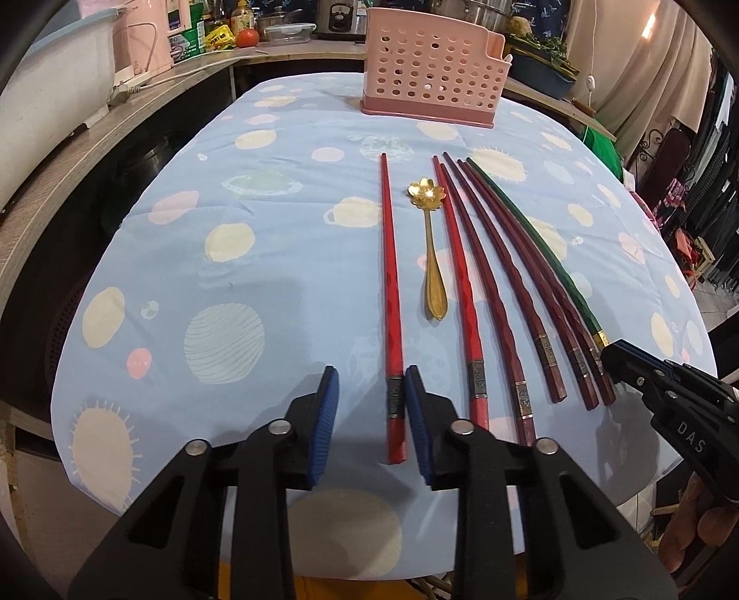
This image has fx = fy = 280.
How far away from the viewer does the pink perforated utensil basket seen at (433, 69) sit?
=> roughly 24.6 cm
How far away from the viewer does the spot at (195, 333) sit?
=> roughly 13.1 cm
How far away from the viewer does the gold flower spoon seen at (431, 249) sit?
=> roughly 17.6 cm
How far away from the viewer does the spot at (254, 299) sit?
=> roughly 14.6 cm
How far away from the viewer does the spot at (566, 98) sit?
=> roughly 64.6 cm
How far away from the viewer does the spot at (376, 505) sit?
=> roughly 9.7 cm
